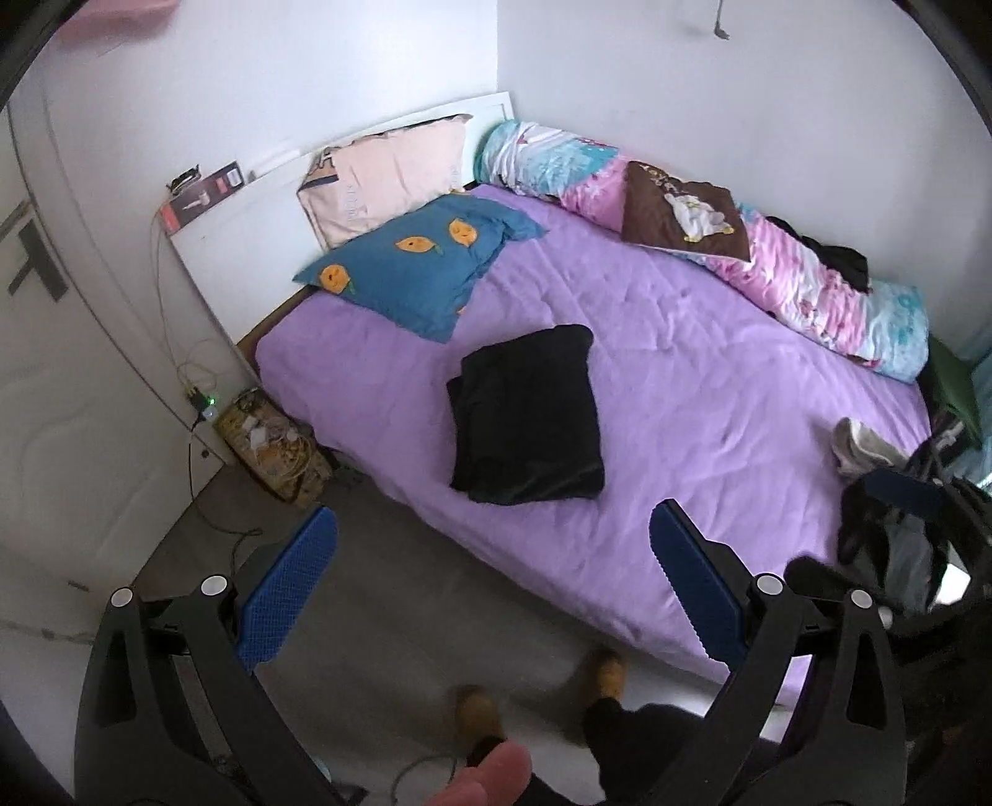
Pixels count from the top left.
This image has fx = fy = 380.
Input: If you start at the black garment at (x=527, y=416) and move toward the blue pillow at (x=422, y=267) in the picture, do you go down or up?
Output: up
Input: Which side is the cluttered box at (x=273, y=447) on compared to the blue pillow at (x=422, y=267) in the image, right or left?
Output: left
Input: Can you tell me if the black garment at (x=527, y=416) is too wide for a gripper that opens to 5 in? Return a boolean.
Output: true
